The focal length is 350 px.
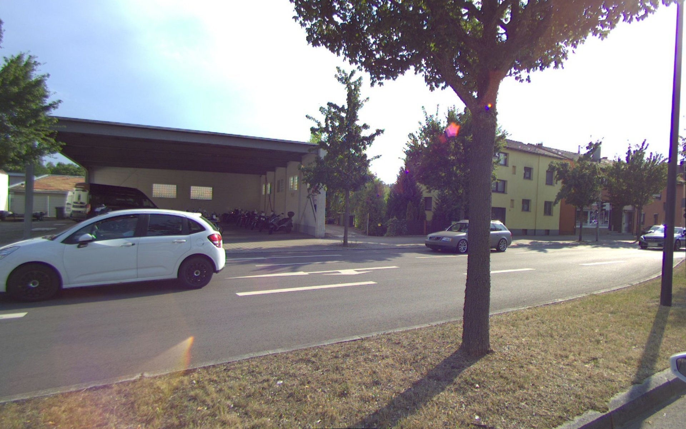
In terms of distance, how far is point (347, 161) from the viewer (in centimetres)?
1681

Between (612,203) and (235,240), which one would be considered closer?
(235,240)

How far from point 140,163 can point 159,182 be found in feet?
14.5

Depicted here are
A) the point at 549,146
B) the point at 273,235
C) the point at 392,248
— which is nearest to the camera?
the point at 392,248

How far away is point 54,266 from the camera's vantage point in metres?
5.92

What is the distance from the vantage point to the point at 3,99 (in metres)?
10.4

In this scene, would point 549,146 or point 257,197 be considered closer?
point 257,197

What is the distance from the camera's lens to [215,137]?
683 inches

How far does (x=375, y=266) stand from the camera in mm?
9804

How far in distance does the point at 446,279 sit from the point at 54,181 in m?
40.9

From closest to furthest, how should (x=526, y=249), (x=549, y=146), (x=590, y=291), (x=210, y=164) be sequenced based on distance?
(x=590, y=291)
(x=526, y=249)
(x=210, y=164)
(x=549, y=146)

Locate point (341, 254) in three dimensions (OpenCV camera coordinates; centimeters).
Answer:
(-17, 129, 1262)

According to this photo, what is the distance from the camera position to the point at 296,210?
24.1 m

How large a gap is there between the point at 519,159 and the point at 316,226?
67.0 ft

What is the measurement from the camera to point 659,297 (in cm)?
574

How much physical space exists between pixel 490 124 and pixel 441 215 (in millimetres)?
24127

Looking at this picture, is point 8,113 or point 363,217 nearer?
point 8,113

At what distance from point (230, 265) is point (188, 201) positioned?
99.8 feet

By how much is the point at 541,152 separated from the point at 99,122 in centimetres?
3321

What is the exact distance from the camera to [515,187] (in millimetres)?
30484

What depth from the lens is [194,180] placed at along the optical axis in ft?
114

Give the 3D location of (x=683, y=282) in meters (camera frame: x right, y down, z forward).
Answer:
(7.52, 1.40, 7.83)

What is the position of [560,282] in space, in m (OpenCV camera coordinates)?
(4.91, 1.44, 8.06)
